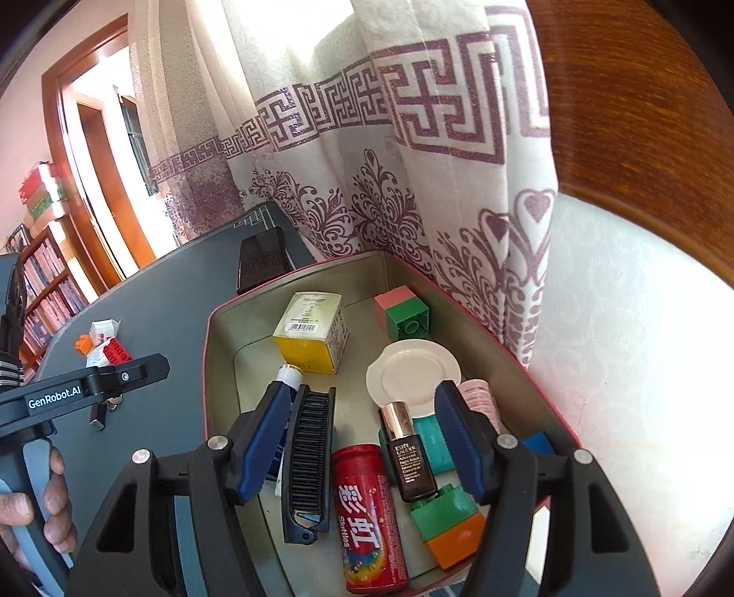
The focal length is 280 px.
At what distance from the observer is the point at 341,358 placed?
0.790 ft

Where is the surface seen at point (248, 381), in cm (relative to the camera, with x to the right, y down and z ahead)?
(-10.1, 6.0, 23.4)

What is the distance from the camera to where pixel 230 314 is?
0.237 meters

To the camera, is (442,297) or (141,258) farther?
(141,258)

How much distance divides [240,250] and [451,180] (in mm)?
412

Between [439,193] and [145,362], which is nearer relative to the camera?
[439,193]

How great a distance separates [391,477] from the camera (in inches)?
5.83

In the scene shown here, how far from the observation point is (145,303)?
1.330 feet

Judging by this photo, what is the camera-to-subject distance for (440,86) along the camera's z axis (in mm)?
75

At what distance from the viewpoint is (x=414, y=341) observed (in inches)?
8.39

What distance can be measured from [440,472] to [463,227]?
0.477 feet

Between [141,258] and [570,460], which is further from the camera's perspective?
[141,258]

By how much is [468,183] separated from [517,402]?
0.132 m

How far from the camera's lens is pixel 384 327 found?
0.835ft

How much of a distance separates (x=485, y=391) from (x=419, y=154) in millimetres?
148

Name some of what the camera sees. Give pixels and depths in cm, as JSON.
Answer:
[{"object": "small brown bottle", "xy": [408, 452], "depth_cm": 13.9}, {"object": "red tin box", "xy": [369, 520], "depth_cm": 11.8}, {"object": "black comb", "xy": [310, 463], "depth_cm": 13.9}]

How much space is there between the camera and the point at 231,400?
8.04 inches

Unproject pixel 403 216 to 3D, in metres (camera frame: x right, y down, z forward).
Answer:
(0.031, -0.074, 0.203)
